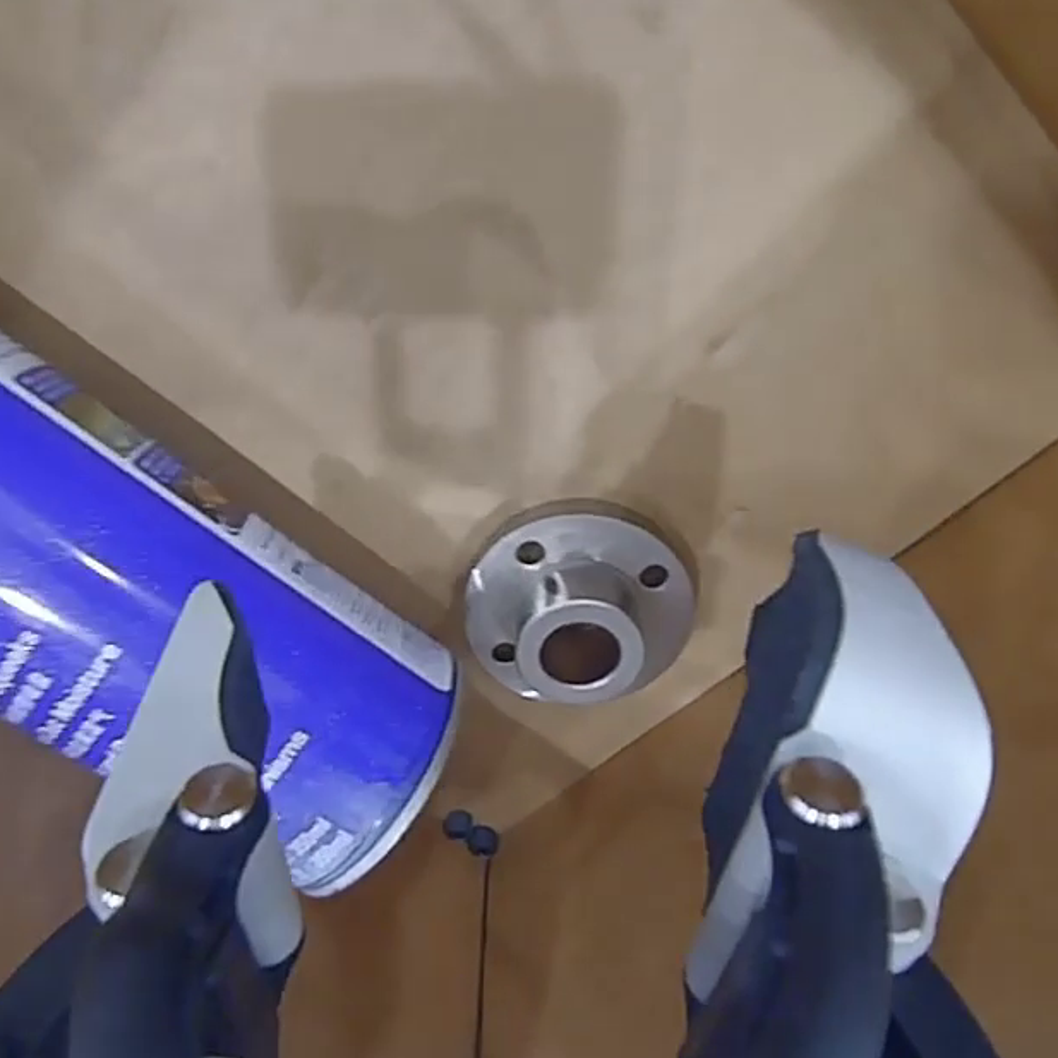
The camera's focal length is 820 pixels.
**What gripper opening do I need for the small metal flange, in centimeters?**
5.6 centimetres

